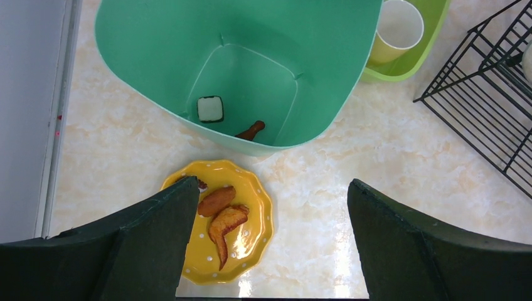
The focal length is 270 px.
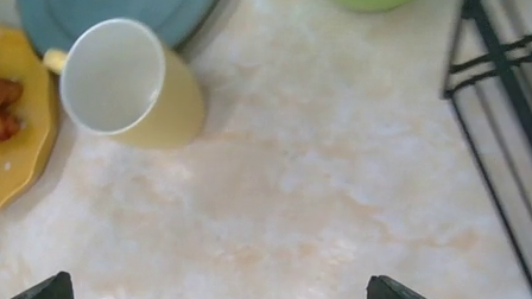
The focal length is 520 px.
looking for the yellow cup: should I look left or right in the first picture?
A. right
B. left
A
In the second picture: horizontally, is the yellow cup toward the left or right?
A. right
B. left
B
